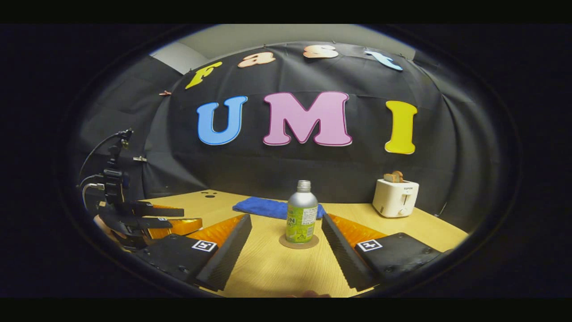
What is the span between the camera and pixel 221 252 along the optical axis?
0.215 ft

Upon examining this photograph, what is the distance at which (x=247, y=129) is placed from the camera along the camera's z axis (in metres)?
0.62

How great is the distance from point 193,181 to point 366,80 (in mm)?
1076

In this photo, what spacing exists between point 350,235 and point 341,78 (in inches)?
26.50

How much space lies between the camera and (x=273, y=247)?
10.80 inches

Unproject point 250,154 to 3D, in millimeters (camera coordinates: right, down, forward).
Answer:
(-167, -54, 641)

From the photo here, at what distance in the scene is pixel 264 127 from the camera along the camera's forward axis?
599 millimetres

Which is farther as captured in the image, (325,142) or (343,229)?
(325,142)

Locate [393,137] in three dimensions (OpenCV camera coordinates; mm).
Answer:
(457, -130, 474)

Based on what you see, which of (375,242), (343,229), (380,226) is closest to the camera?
(375,242)

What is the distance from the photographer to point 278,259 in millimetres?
231

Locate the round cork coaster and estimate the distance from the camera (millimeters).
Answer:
(300, 246), 282 millimeters

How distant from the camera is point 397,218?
376mm

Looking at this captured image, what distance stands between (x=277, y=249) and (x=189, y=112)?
87.2 cm

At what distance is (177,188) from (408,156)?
120.9 cm

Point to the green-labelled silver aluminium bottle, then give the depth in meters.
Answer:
[302,218], 0.283 meters

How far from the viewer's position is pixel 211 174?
701 millimetres

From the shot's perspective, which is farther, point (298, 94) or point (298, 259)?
point (298, 94)

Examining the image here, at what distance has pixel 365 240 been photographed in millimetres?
80
